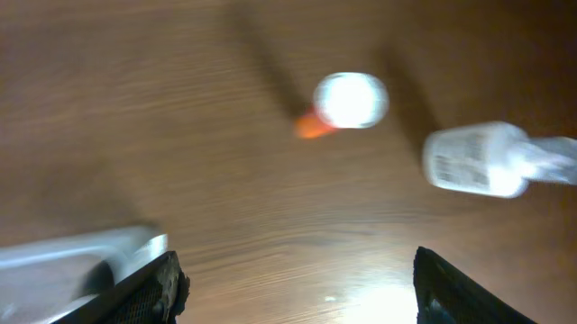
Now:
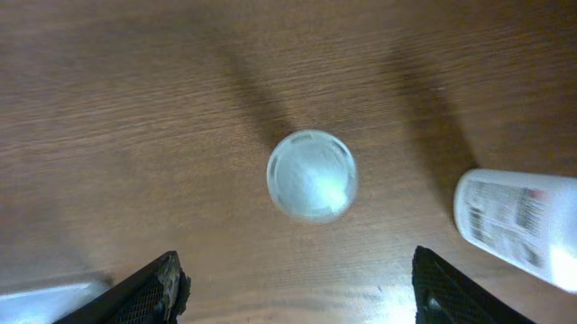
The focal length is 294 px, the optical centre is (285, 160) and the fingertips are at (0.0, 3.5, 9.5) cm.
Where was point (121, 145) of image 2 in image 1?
[165, 111]
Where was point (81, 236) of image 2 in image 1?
[131, 188]
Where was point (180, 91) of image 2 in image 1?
[217, 68]
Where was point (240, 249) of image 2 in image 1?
[262, 197]
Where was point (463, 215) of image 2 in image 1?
[431, 164]
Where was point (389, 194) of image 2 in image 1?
[377, 152]
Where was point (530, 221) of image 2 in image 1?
[477, 152]
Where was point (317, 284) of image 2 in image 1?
[324, 224]
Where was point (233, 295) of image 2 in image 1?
[255, 235]
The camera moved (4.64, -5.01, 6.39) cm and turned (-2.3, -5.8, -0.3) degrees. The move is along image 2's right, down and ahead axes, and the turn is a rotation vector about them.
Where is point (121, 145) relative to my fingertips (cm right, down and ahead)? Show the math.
Same point in image 1: (165, 111)
Lens distortion: small
Without the rotation = (165, 111) rotated by (2.3, 5.8, 0.3) degrees = (198, 100)
Disparity in x = 198 - 121 = 77 px
Pixels from centre = 198 - 285 = -87 px
Depth = (focal length * move right - pixels from centre * move ahead) / disparity = (294 * 4.64 - (-87) * 6.39) / 77 = (1364.16 - (-555.93)) / 77 = 1920.09 / 77 = 24.9 cm
Right of the camera: about -14.1 cm
Down from the camera: about -1.3 cm
From the fingertips = (right, down, depth) - fingertips = (-14.1, -1.3, 24.9) - (0.0, 3.5, 9.5) = (-14.1, -4.8, 15.4) cm
Between the fingers? no
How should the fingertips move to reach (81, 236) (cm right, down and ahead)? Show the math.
Same point in image 1: (131, 188)
Lens distortion: small
Without the rotation = (131, 188) rotated by (2.3, 5.8, 0.3) degrees = (167, 174)
Disparity in x = 167 - 81 = 86 px
Pixels from centre = 167 - 285 = -118 px
Depth = (focal length * move right - pixels from centre * move ahead) / disparity = (294 * 4.64 - (-118) * 6.39) / 86 = (1364.16 - (-754.02)) / 86 = 2118.18 / 86 = 24.6 cm
Right of the camera: about -17.4 cm
Down from the camera: about 6.4 cm
From the fingertips = (right, down, depth) - fingertips = (-17.4, 6.4, 24.6) - (0.0, 3.5, 9.5) = (-17.4, 2.9, 15.1) cm
Between the fingers? no
